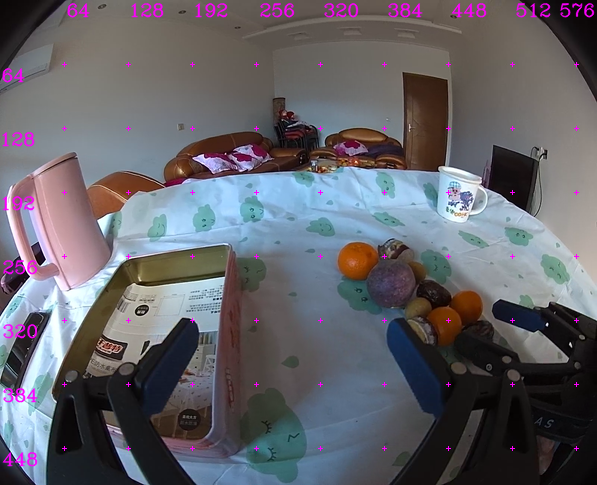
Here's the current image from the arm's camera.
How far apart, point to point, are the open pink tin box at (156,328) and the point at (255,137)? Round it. approx. 3.7 metres
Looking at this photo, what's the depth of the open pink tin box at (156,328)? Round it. approx. 0.2 metres
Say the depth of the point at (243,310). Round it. approx. 0.2 metres
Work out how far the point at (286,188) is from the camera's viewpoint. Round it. approx. 0.4 metres
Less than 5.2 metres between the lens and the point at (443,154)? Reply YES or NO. YES
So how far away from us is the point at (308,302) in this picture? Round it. approx. 0.2 metres
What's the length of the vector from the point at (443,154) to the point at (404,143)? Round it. approx. 0.8 metres
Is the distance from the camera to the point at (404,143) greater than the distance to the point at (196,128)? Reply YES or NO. YES
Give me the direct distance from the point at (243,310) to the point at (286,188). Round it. approx. 0.3 metres
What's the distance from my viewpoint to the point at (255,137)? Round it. approx. 3.3 metres
